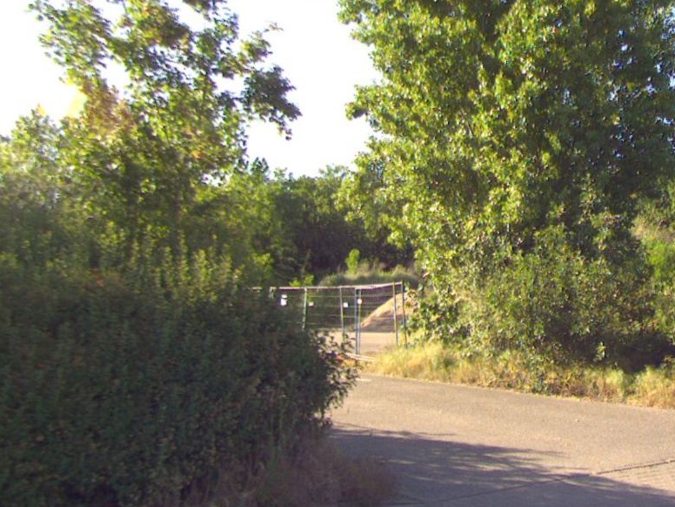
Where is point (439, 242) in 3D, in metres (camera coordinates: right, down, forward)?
(2.17, -0.22, 17.90)

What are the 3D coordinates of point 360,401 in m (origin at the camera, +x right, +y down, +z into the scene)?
(0.37, 2.07, 12.58)

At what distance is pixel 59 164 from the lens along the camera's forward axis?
7402mm

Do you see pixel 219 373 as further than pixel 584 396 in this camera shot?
No

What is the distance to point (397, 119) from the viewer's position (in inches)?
771

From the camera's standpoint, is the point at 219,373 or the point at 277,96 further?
the point at 277,96

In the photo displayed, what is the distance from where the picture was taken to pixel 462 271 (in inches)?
665

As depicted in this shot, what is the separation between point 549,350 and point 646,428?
196 inches

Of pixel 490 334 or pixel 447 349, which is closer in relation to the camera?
pixel 490 334

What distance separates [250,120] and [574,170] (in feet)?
31.9

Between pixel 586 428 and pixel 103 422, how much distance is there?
624cm

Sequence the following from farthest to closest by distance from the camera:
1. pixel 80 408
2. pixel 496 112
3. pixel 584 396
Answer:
pixel 496 112, pixel 584 396, pixel 80 408

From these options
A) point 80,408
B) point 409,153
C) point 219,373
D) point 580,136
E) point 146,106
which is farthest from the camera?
point 409,153

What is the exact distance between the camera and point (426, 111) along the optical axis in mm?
17933

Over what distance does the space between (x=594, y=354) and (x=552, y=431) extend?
5.53 meters

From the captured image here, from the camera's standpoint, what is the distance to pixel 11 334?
5.34 meters

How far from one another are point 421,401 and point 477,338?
15.3ft

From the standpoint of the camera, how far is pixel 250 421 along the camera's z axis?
5976 millimetres

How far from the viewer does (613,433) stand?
374 inches

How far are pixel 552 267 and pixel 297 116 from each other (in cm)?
832

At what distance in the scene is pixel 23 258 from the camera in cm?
663

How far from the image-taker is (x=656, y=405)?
39.0 ft

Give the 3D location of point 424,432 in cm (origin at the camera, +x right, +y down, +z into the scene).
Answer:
(101, 197, 975)
